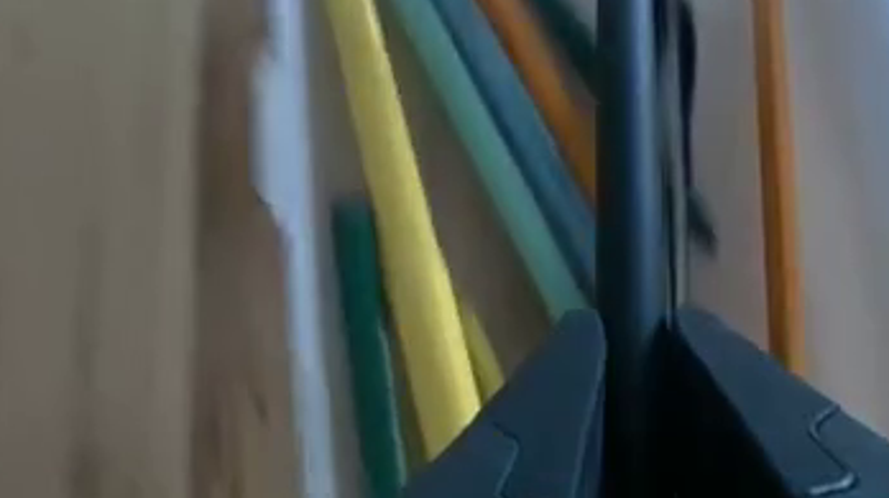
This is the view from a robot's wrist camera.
Operator: Which side of the fingers is the yellow marker located at <412, 259> on, and how far over? Answer in a sentence.
Robot: I need to move sideways to line up with the yellow marker located at <412, 259>, and the move is 1.4 inches to the left.
Operator: Looking down the gripper's axis, how far ahead of the tips is the yellow marker located at <412, 259>? Answer in a sentence.
Robot: Moving straight along its axis, the tool tip reaches the level of the yellow marker located at <412, 259> after 1.8 inches.
